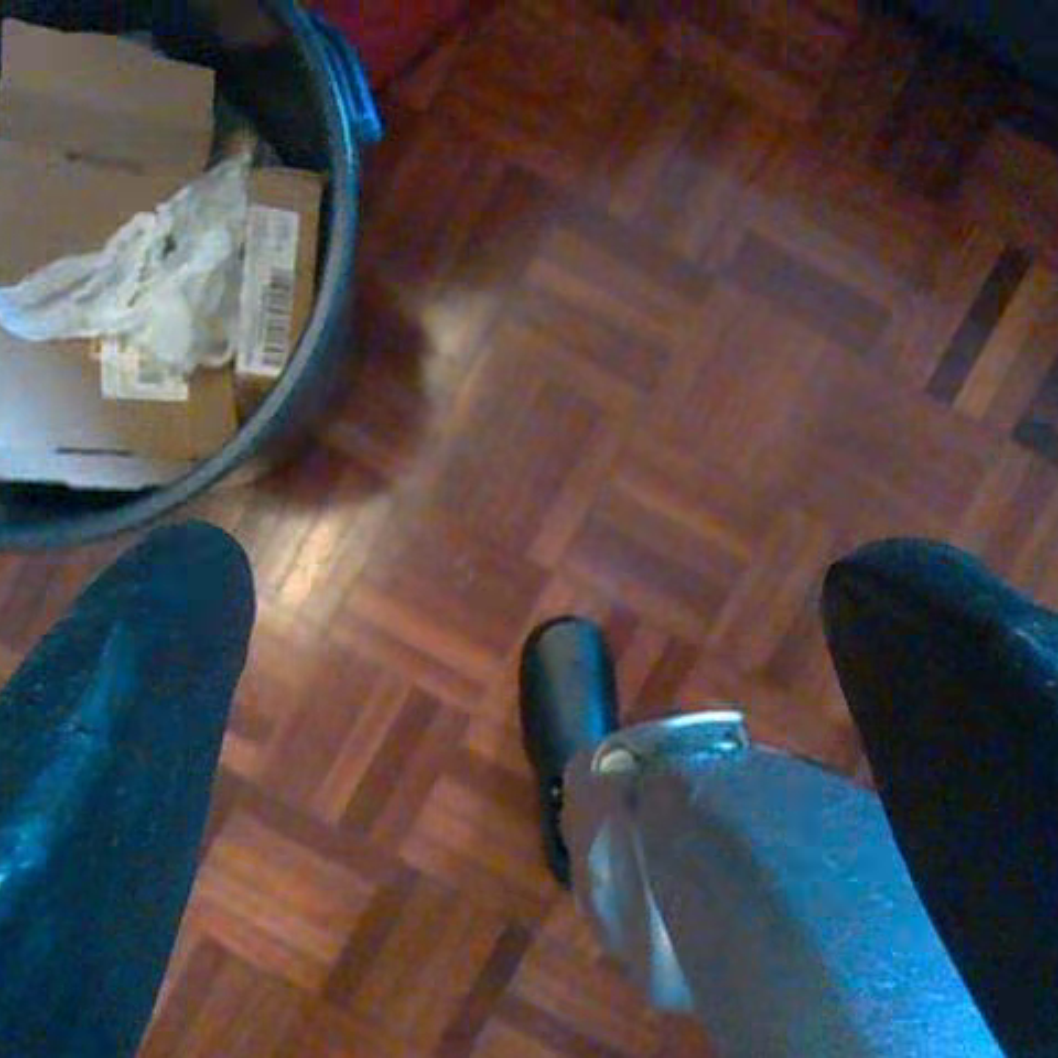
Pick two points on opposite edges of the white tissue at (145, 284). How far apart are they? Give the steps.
True size: about 8.9 cm
Edges: (117, 231), (192, 370)
Size in the image = sqrt((192 - 117)^2 + (370 - 231)^2) = 158 px
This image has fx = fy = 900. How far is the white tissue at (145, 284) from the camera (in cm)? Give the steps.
Depth = focal length * true size / size in the image = 900 * 8.9 / 158 = 50.7 cm
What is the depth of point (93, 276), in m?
0.501
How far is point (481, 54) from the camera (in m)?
0.645
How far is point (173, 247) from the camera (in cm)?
50.9
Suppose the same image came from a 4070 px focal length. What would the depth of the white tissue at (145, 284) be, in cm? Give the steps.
Depth = focal length * true size / size in the image = 4070 * 8.9 / 158 = 229.3 cm
